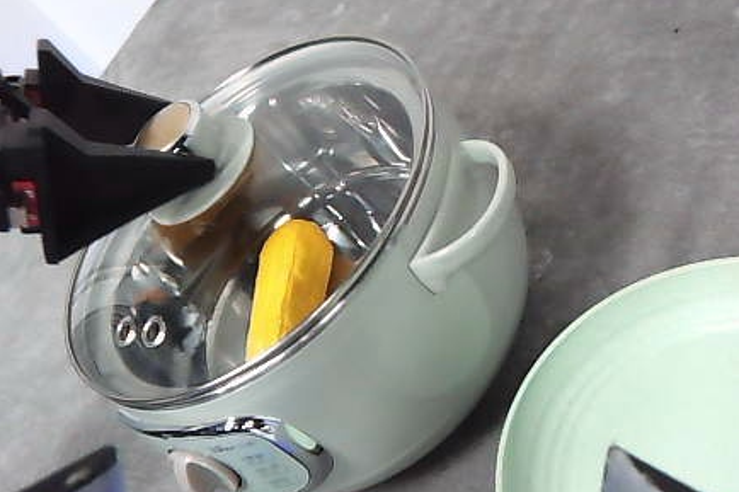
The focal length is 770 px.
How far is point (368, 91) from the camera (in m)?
0.441
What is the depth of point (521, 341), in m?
0.437
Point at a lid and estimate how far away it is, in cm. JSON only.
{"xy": [314, 137], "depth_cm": 48.3}
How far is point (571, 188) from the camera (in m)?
0.479
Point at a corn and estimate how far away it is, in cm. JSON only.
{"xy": [295, 256], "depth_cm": 45.2}
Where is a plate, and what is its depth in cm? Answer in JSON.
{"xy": [738, 371], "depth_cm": 35.5}
